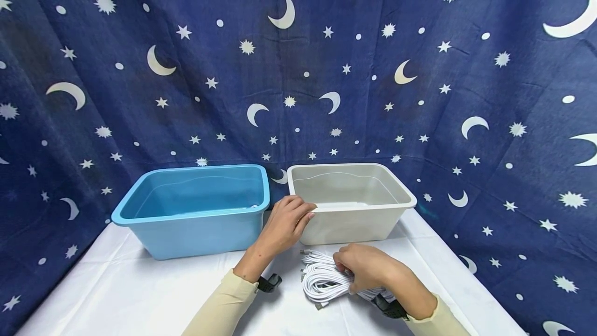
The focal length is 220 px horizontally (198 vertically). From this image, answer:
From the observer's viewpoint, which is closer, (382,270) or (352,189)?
(382,270)

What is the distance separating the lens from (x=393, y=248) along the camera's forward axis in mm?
626

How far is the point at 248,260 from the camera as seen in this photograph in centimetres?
42.5

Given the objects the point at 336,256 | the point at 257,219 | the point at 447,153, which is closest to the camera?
the point at 336,256

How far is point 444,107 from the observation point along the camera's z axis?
60.4 cm

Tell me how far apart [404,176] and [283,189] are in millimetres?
440

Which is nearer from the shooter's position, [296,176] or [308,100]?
[308,100]

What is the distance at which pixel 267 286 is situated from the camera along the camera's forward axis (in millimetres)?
435

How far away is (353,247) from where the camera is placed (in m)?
0.454

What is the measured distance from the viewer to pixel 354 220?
610 millimetres

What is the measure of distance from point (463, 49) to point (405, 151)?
330 mm

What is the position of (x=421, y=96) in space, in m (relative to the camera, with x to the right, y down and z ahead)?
(0.360, -0.229, 0.629)

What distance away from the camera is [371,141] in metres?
0.696

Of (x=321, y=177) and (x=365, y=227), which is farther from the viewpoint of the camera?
(x=321, y=177)

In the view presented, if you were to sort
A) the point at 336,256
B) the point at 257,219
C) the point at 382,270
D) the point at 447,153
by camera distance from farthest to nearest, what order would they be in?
the point at 447,153
the point at 257,219
the point at 336,256
the point at 382,270

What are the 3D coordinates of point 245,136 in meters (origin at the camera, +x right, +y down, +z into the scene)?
(-0.143, -0.098, 0.612)

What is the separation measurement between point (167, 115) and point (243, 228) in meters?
0.378

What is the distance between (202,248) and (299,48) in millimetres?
595

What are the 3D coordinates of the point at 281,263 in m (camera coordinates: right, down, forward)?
(-0.040, 0.275, 0.565)

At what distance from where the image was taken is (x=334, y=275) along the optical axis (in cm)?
48.2

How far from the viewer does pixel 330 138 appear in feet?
2.223

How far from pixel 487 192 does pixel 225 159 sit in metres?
0.725

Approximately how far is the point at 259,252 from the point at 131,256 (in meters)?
0.405
